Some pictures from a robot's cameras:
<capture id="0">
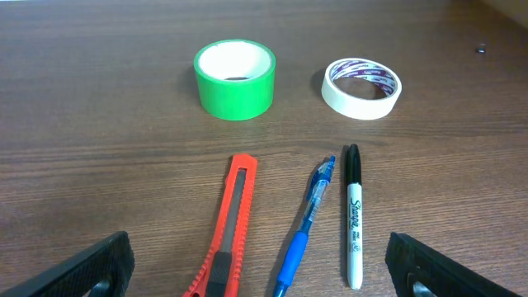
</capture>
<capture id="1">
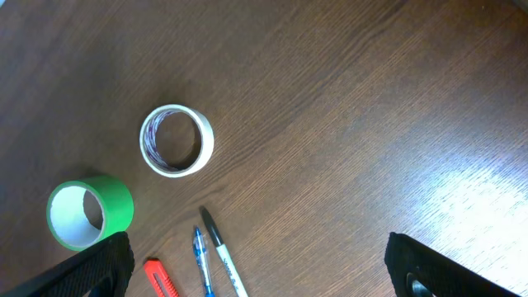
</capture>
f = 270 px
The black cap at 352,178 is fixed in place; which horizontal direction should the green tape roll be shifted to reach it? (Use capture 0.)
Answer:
right
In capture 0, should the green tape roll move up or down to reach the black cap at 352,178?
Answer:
down
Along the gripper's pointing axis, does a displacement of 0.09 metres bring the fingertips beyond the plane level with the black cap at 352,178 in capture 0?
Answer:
no
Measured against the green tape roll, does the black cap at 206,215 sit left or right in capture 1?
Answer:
right
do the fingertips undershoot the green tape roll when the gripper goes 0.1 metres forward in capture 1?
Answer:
yes
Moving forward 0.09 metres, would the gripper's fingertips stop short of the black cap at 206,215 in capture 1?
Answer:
yes
